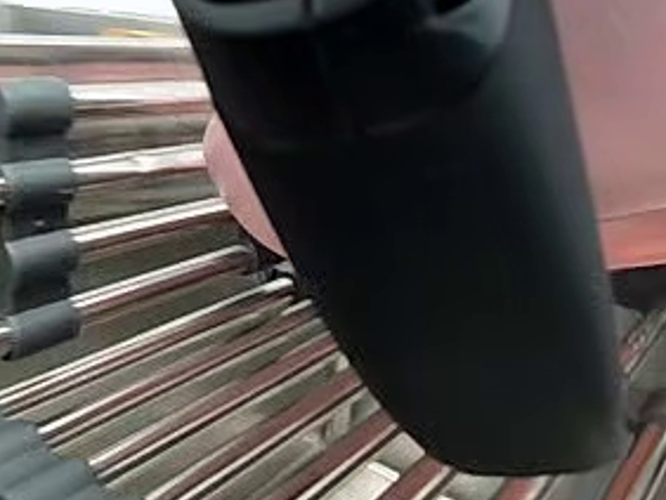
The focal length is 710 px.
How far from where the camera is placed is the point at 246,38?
2.05 inches

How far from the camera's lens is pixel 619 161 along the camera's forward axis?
7.4 cm

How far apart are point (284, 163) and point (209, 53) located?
0.011 meters

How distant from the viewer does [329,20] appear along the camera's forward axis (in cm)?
5.1

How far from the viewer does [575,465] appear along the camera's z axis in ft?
0.281

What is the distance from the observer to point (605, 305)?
69mm

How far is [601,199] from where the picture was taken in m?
0.074

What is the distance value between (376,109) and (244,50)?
0.036 feet

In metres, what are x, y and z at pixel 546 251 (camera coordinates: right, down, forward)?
(0.018, 0.000, 0.061)

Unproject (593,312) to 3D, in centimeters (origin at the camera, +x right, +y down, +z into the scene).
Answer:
(2.5, 0.6, 6.8)

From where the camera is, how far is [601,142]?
7.2 cm

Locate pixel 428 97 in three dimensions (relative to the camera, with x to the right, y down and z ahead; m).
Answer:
(0.007, -0.011, 0.052)

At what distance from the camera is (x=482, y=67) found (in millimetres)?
50

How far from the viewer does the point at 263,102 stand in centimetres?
5.4
